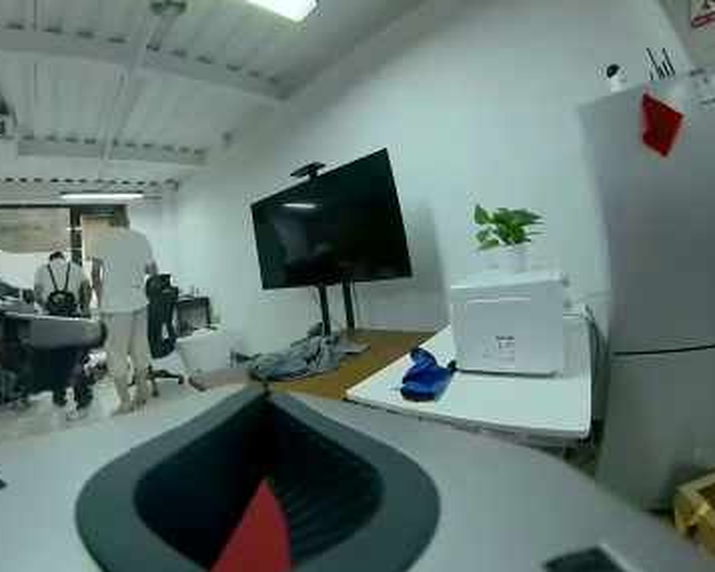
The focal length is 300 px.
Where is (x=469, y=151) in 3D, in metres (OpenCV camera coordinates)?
(0.656, -0.724, 1.619)

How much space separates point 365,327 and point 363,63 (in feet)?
6.294

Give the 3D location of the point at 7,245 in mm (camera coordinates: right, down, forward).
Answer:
(-4882, -382, 2446)

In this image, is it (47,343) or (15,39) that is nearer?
(47,343)

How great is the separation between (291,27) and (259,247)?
1.672 m

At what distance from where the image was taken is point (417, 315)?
1.999m

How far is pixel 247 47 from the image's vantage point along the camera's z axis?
173.5 centimetres

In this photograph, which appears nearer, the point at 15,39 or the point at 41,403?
the point at 15,39

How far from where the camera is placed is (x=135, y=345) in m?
1.982

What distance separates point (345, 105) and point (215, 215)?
2.204 metres

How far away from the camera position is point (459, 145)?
1.641m

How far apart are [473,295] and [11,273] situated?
17.678 ft

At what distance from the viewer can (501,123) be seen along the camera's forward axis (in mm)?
1479

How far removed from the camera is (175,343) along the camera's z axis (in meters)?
2.610

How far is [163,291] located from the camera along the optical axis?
7.920ft

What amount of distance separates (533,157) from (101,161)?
13.077 feet

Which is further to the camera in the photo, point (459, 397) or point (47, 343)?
point (459, 397)

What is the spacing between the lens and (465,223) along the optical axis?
172.1cm

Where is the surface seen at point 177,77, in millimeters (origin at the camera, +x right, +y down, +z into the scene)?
(-1228, -1512, 1586)

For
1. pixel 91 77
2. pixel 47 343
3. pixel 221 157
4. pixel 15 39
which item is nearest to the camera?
pixel 47 343

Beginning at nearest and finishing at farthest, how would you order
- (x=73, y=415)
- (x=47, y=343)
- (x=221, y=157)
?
(x=47, y=343) → (x=73, y=415) → (x=221, y=157)

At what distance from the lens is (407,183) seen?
1.886 metres

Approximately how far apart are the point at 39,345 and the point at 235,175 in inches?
127.97
